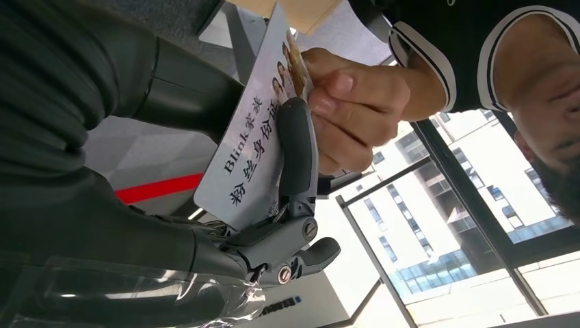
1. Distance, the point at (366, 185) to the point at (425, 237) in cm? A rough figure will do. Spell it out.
ninety-seven centimetres
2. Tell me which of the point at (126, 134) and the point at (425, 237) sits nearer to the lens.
the point at (126, 134)
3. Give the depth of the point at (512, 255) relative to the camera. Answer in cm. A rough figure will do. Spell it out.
two hundred ninety-one centimetres
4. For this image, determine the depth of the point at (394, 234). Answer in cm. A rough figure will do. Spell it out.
three hundred eighty-four centimetres
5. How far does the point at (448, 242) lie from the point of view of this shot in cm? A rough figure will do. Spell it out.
three hundred fifty-one centimetres
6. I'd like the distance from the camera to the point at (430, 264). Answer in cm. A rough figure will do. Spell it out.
three hundred sixty-four centimetres
